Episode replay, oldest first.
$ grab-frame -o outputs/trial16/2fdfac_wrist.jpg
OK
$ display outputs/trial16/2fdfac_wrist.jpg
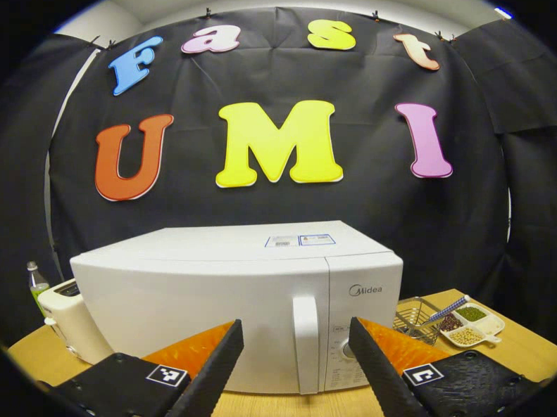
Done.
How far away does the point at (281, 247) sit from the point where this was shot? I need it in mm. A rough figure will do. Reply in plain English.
Roughly 244 millimetres.
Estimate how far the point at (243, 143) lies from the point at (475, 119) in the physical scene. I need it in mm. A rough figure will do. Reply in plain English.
Around 852 millimetres.
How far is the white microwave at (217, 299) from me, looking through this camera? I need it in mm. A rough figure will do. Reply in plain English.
Roughly 184 millimetres from the viewpoint.
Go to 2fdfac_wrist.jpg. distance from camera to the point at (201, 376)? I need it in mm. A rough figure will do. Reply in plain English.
Close to 67 millimetres.
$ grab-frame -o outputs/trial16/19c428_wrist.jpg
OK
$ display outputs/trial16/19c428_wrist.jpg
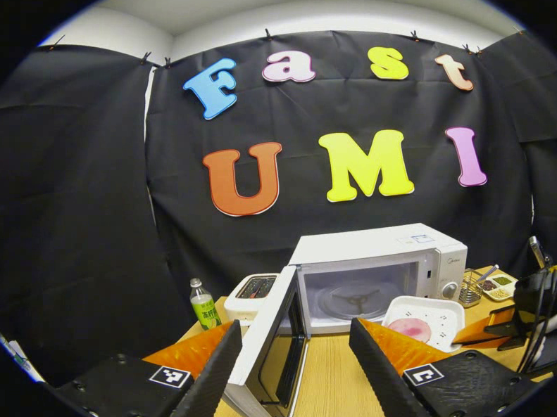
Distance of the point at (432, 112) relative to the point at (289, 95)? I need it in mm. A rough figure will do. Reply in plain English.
It's about 592 millimetres.
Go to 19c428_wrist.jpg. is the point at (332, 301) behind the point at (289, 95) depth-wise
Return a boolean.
false
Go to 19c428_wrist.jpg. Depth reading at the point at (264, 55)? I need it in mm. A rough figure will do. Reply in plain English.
786 millimetres or so.
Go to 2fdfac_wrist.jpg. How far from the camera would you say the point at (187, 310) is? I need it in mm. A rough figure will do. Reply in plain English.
185 millimetres, roughly.
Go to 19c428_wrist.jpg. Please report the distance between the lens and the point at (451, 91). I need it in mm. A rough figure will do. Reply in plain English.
653 millimetres from the camera.
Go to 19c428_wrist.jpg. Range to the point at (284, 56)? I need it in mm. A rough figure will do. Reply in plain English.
Around 779 millimetres.
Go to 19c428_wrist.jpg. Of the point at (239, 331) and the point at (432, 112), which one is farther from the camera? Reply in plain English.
It's the point at (432, 112).
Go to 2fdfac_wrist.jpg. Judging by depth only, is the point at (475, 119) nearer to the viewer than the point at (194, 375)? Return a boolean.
false
